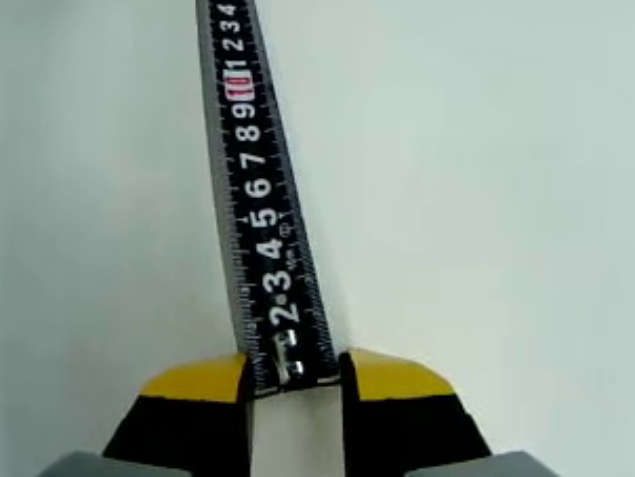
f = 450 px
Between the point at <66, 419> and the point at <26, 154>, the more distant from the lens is the point at <26, 154>.
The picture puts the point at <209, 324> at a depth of 0.138 m.
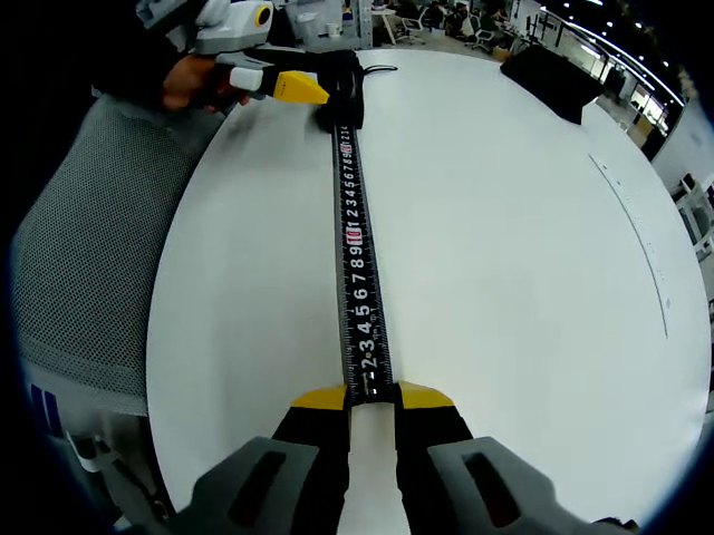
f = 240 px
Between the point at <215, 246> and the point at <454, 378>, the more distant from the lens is the point at <215, 246>.
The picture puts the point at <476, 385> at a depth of 0.120 m.
